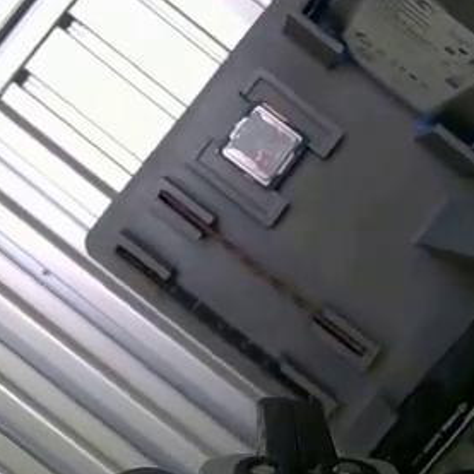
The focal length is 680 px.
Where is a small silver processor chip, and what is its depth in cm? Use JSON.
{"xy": [264, 144], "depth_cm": 35.6}
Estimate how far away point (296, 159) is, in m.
0.366
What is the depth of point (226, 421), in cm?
37.5
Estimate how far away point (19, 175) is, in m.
0.374
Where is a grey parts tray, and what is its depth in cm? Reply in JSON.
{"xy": [267, 233], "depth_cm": 36.8}
